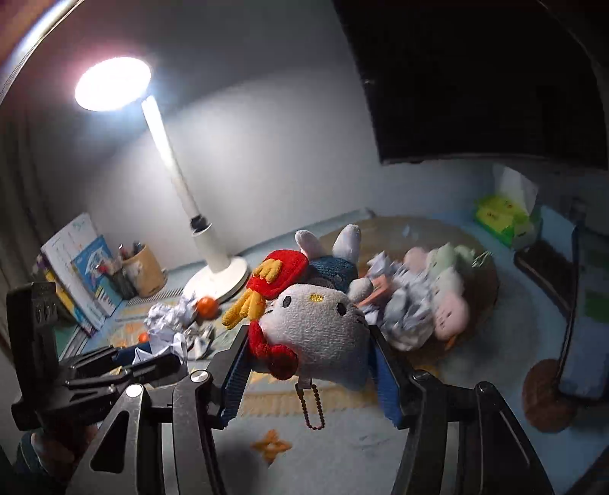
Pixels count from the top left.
Pick the nearer of the point at <320, 440> and the point at <254, 157>. -> point at <320, 440>
Looking at this photo, what's the depth of the point at <374, 208> in centimeters? Roughly is fine. -> 50
The point at <196, 139> — depth in centimeters? Roughly is fine. -> 41
Need depth of the point at <408, 158> from the camera. [centimeters] Roughly is fine. -> 33
